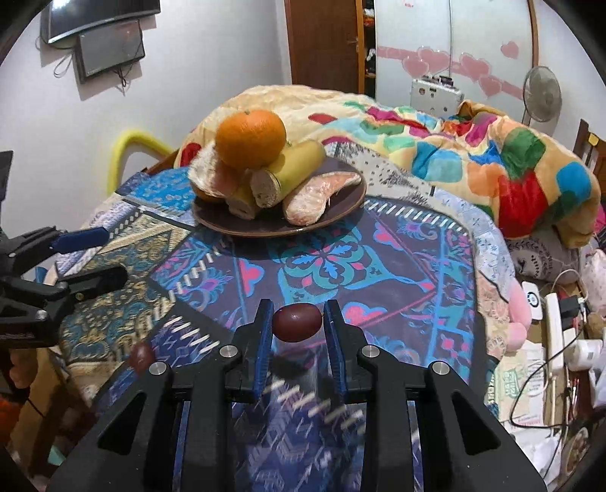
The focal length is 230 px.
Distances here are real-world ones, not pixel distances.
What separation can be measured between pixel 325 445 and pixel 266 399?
0.144ft

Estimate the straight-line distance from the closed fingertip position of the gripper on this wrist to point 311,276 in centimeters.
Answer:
5.6

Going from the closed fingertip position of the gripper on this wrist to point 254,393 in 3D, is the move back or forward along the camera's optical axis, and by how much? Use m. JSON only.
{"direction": "back", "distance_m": 0.064}

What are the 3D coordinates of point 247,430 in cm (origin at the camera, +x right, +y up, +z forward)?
(-2.7, -10.1, 10.1)

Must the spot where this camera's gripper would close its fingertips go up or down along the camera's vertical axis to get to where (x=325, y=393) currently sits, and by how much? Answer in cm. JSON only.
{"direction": "down", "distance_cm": 4.6}

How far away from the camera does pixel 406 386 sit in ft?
0.202

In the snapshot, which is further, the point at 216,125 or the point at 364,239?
the point at 216,125

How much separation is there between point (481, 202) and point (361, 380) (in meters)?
0.462

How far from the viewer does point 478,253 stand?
33.6 centimetres

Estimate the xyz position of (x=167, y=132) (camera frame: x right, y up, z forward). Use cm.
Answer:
(-81.6, 75.3, 118.3)

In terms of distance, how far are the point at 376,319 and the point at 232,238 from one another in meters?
0.147

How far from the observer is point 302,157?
21.7 cm

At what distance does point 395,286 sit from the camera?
16.7 cm

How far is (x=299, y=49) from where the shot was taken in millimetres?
1872

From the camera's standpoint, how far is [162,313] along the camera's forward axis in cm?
16.0

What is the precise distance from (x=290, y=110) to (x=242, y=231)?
1.997 ft

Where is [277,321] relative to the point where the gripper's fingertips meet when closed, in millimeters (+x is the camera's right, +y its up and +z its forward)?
(-11, 2, -17)

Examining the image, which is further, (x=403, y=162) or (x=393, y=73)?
(x=393, y=73)

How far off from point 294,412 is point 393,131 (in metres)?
0.635

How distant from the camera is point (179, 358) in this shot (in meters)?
0.133

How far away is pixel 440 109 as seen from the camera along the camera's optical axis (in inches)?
43.69

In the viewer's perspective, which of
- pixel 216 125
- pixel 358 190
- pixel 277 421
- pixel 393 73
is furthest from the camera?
pixel 393 73

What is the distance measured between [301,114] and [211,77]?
53.87 inches

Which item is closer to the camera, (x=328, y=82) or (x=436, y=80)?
(x=436, y=80)

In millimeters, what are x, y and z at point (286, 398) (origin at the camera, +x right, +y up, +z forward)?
(-5, -85, 116)

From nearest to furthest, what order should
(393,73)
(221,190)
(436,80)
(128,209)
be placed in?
(221,190) < (128,209) < (436,80) < (393,73)

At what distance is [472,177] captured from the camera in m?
0.366
